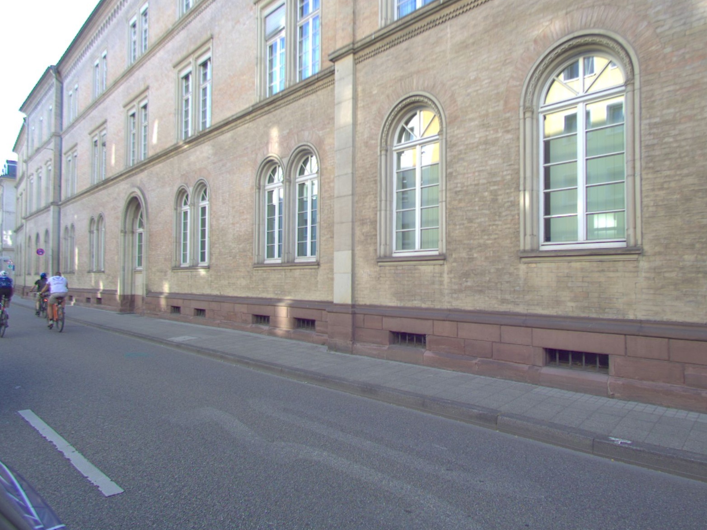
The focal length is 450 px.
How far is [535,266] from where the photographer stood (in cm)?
621

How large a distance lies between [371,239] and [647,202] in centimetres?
461

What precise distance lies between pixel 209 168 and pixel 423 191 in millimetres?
8504

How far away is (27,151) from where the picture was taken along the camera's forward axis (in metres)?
35.3

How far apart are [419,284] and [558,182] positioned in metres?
2.72

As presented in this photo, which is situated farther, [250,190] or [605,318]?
[250,190]

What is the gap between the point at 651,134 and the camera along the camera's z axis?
5.22 metres

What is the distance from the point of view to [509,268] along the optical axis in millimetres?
6481

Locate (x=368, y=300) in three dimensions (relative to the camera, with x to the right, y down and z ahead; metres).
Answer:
(0.30, 0.65, 8.58)

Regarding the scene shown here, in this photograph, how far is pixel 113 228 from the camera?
68.8 ft

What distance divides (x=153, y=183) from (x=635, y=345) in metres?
17.0

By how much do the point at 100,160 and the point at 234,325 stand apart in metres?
15.4

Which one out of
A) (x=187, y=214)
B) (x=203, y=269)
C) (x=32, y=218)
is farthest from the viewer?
(x=32, y=218)

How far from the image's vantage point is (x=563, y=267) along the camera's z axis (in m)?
5.94

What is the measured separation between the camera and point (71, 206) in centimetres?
2659

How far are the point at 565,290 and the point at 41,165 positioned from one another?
36.1 meters

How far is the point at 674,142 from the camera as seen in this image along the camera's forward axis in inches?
196

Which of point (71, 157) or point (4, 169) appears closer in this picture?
point (71, 157)

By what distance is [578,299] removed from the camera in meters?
5.76

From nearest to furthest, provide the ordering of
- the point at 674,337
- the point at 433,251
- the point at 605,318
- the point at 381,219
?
the point at 674,337, the point at 605,318, the point at 433,251, the point at 381,219

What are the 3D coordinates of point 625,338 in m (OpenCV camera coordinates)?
(3.28, 0.86, 5.27)

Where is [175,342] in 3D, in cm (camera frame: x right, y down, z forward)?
(-430, 182, 1116)

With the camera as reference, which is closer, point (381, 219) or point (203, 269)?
point (381, 219)
